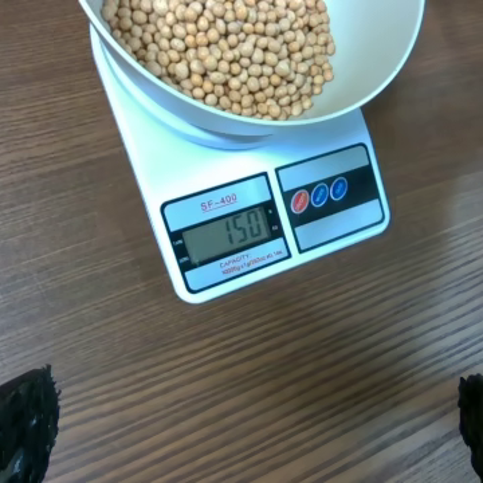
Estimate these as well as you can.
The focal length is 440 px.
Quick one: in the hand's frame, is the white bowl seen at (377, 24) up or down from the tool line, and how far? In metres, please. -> 0.075 m up.
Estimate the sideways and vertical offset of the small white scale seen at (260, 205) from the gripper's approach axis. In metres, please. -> 0.005 m left, then 0.024 m down.
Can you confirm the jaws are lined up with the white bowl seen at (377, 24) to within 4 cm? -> no
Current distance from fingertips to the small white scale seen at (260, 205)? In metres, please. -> approx 0.177 m
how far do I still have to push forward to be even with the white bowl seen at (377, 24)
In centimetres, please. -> Approx. 18.7 cm.
